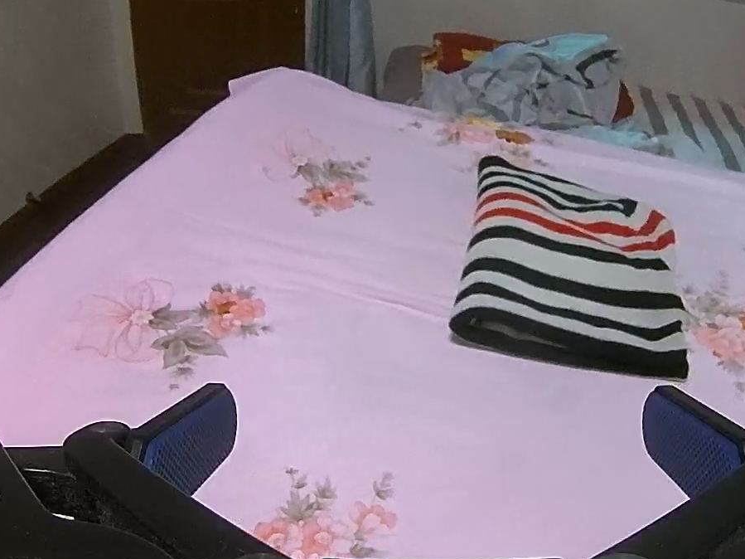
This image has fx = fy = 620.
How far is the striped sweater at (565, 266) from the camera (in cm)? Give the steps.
Physical size ≈ 20.2 cm
Edge pixels: (468, 248), (675, 287)
Apparent size = √((675 − 468)² + (287 − 248)²) = 211 px
Distance from the camera = focal length × physical size ÷ apparent size = 620 × 20.2 ÷ 211 = 59.4 cm
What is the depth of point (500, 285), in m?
0.55
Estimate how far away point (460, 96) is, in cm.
158.9
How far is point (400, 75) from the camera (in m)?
2.12
